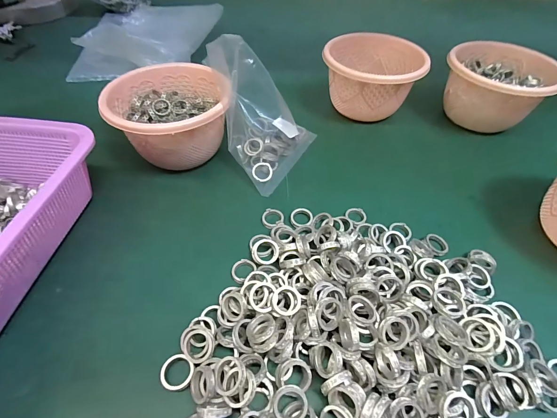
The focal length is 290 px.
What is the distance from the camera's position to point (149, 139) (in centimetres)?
32.9

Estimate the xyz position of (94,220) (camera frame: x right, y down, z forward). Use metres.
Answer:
(-0.208, 0.013, 0.334)

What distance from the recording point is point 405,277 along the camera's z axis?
0.880ft

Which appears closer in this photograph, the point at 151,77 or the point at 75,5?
the point at 151,77

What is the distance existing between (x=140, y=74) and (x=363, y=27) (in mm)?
720

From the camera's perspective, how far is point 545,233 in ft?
1.070

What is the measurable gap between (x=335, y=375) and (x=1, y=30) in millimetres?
902

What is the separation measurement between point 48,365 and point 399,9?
3.505 feet

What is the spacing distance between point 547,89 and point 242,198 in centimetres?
40.6

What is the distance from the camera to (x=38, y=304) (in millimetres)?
269

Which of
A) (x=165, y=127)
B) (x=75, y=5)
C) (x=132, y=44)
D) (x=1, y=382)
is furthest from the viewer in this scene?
(x=75, y=5)

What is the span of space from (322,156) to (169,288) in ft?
0.847

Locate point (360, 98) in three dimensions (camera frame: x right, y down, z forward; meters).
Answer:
(0.118, -0.159, 0.422)

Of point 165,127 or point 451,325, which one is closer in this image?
point 451,325

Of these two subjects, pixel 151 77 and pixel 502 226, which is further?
pixel 151 77

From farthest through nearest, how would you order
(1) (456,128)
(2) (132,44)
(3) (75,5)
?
(3) (75,5)
(2) (132,44)
(1) (456,128)

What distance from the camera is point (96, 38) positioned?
530mm

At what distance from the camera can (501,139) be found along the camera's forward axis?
43.3 centimetres

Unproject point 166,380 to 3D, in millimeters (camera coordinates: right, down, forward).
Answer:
(-87, 134, 231)

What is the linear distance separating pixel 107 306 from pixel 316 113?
395mm

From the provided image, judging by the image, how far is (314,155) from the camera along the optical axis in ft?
1.355

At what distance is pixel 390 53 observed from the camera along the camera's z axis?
1.549 ft

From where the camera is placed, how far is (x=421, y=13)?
32.11 inches
